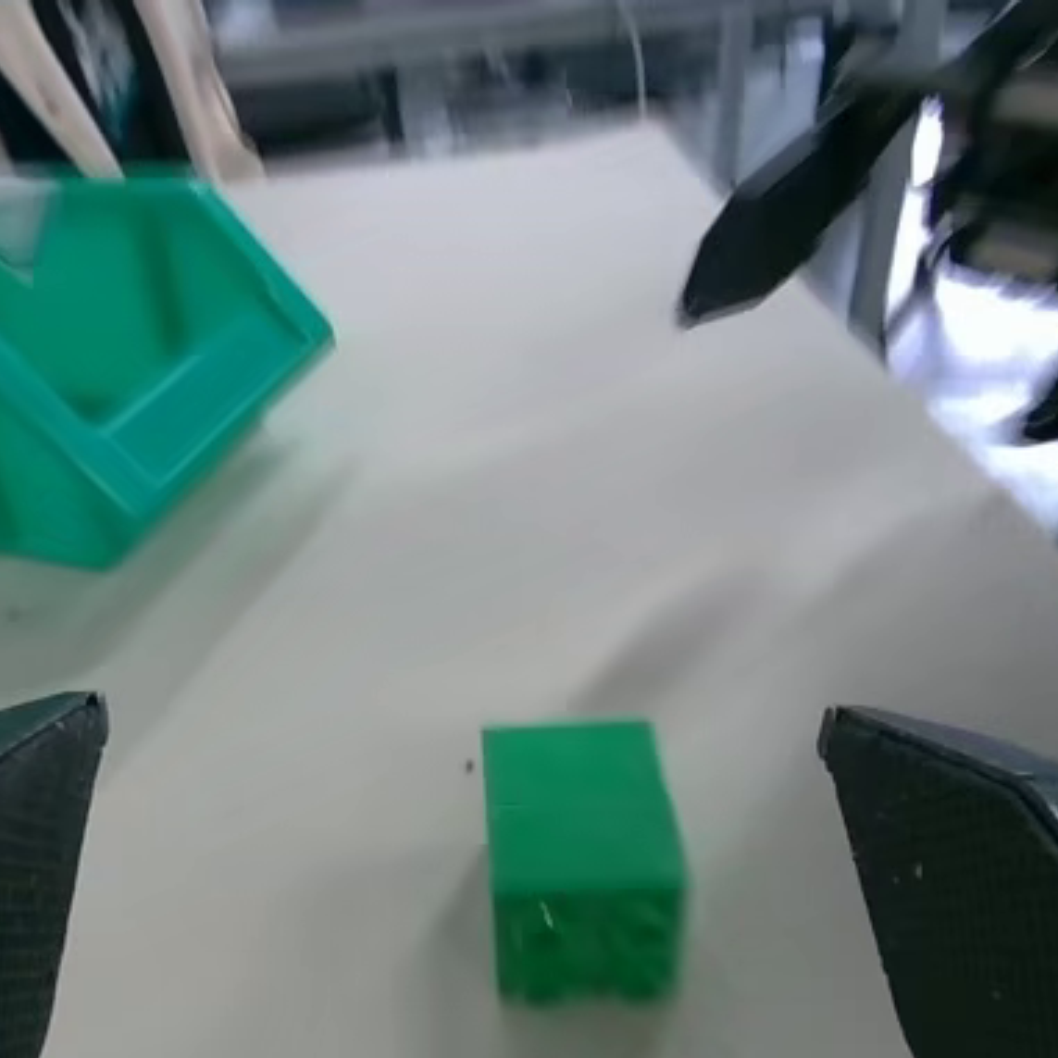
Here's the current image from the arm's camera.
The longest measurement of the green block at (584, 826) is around 48 mm.
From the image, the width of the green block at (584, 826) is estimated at 30 mm.
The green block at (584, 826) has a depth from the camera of 183 mm.
